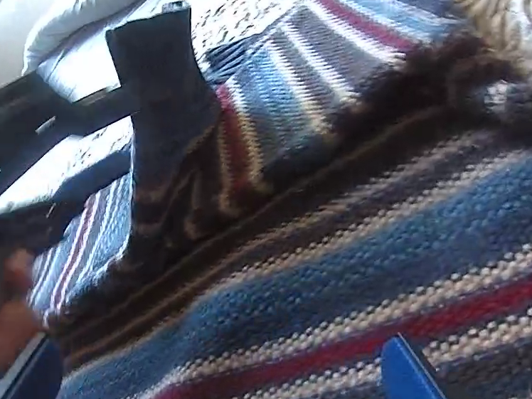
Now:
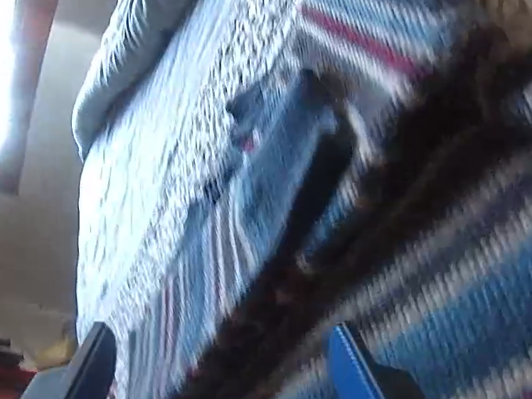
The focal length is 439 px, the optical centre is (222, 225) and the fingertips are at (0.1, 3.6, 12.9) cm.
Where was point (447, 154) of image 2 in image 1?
[410, 121]
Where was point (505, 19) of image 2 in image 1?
[487, 43]
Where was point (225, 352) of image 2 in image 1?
[156, 252]
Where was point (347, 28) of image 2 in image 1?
[352, 13]
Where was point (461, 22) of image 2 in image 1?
[458, 29]
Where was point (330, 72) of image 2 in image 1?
[322, 44]
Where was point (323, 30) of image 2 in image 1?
[327, 11]
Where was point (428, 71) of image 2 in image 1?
[420, 53]
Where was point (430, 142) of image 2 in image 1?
[399, 110]
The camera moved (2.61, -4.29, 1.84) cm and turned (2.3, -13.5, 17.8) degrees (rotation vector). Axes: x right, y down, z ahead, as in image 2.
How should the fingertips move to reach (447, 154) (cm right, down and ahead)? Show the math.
Same point in image 1: (410, 121)
Lens distortion: too large to triangulate
Estimated depth ≈ 13.7 cm
Right of the camera ≈ 7.8 cm
Down from the camera ≈ -2.5 cm
From the fingertips = (right, down, depth) - fingertips = (7.8, -2.5, 13.7) - (0.1, 3.6, 12.9) = (7.7, -6.1, 0.8) cm
Would closing now pinch that exact spot? no
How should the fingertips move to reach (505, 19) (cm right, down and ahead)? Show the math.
Same point in image 1: (487, 43)
Lens distortion: too large to triangulate
Estimated depth ≈ 12.5 cm
Right of the camera ≈ 10.6 cm
Down from the camera ≈ -7.7 cm
From the fingertips = (right, down, depth) - fingertips = (10.6, -7.7, 12.5) - (0.1, 3.6, 12.9) = (10.5, -11.3, -0.4) cm
Would closing now pinch that exact spot? no
